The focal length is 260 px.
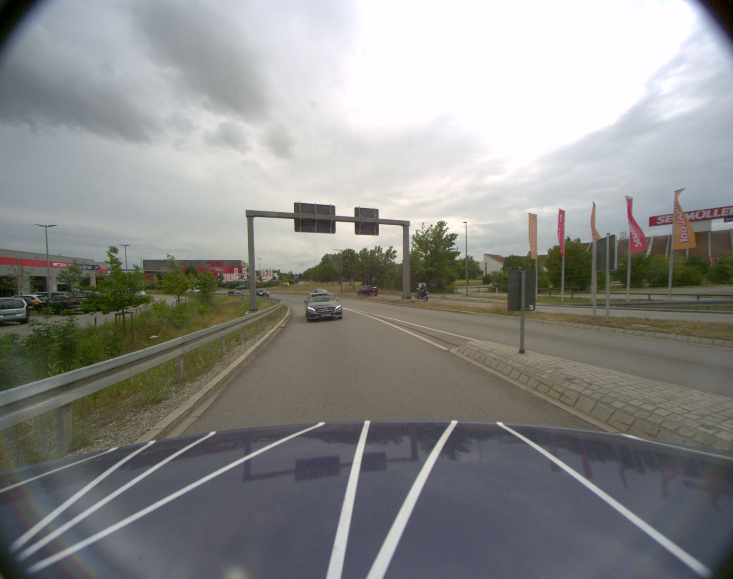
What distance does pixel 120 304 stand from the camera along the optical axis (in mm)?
16022

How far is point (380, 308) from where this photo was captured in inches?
755

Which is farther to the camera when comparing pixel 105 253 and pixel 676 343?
pixel 105 253

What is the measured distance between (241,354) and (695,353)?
10.5 m

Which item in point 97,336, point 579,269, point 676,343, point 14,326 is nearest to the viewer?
point 676,343

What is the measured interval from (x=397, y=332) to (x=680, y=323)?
9772 mm

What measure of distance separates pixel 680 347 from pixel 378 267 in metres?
45.6

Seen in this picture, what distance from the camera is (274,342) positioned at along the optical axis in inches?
339

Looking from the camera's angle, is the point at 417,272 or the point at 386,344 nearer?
the point at 386,344

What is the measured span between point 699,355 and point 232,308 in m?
44.7

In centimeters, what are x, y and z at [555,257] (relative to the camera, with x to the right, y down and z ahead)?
(3149, -574, 4316)

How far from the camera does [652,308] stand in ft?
41.6

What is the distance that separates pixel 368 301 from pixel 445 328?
1768cm

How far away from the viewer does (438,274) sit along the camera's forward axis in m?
36.8

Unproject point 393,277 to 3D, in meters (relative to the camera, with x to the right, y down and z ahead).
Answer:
(4.91, -2.77, 49.11)

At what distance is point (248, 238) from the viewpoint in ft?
55.1

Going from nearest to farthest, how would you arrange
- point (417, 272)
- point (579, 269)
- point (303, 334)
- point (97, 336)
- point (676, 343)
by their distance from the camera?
point (676, 343)
point (303, 334)
point (97, 336)
point (417, 272)
point (579, 269)

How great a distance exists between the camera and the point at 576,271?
1604 inches

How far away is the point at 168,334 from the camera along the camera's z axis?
1880cm

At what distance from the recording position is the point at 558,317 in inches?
417

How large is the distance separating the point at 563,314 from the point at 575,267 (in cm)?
3739

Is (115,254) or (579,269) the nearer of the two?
(115,254)

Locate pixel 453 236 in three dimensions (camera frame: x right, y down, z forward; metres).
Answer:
(11.88, -7.82, 35.81)
